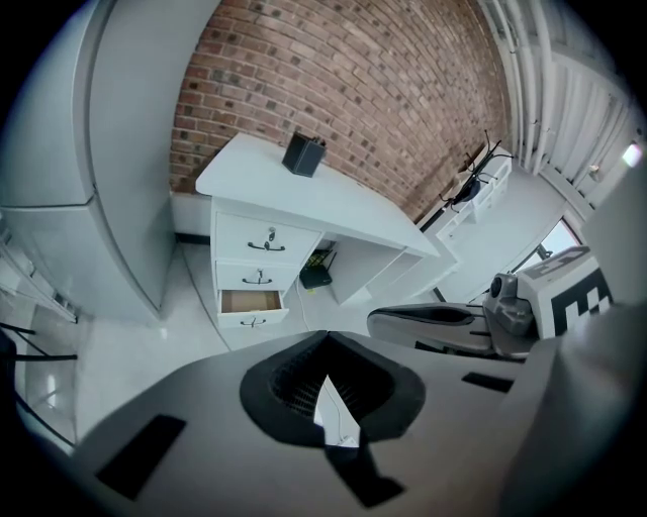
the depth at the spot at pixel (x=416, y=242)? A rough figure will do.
71 cm

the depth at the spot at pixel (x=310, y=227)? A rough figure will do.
45 cm

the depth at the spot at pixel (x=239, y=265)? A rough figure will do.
47 cm

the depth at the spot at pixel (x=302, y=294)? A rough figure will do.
105 cm

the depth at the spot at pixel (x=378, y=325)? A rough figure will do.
13 cm

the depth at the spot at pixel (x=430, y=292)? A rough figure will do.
234 cm

